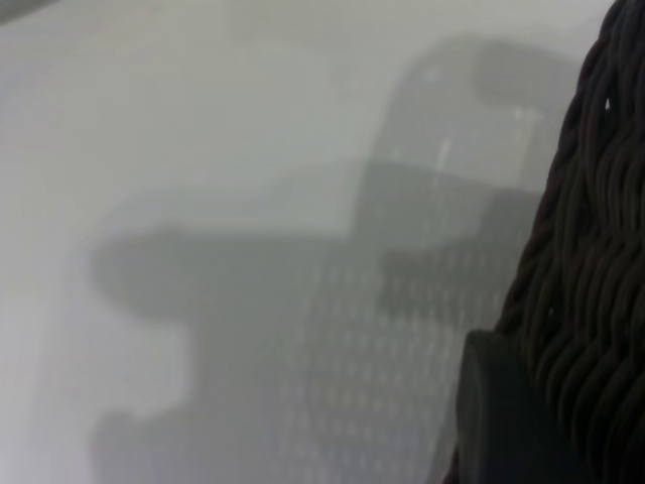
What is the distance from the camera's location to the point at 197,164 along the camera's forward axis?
0.781ft

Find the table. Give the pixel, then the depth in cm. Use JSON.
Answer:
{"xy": [203, 151], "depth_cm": 23.9}

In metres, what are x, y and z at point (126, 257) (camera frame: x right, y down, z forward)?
(-0.076, 0.003, 0.232)

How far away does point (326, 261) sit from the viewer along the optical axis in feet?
0.790

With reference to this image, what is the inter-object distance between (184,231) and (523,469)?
0.577 feet

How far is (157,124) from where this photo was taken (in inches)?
9.39

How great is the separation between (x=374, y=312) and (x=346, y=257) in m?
0.024

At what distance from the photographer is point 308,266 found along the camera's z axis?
0.787ft

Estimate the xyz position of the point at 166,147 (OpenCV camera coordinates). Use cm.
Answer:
(-6.2, -3.9, 23.8)

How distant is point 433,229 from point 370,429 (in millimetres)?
82

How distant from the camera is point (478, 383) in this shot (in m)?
0.109

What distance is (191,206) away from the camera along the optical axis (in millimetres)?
237

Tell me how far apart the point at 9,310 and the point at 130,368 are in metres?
0.047

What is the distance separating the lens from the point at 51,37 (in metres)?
0.240

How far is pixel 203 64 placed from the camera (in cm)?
24.2
